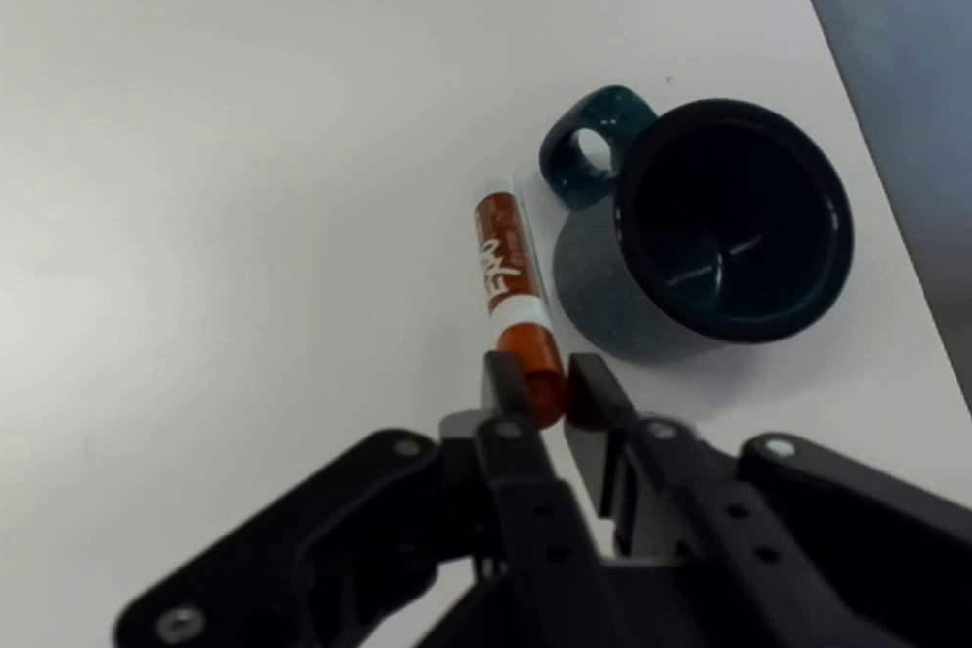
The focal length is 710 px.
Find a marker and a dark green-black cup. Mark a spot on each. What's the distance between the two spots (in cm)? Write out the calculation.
Marker: at (506, 246), depth: about 22.1 cm
Dark green-black cup: at (625, 290), depth: about 29.3 cm
Difference in the image plane: about 5.9 cm
Depth difference = 29.3 - 22.1 = 7.2 cm
Straight-line distance = sqrt(difference in the image plane^2 + depth difference^2) = sqrt(5.9^2 + 7.2^2) = 9.3 cm
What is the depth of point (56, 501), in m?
0.316
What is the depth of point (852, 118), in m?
0.412
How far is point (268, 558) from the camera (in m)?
0.094
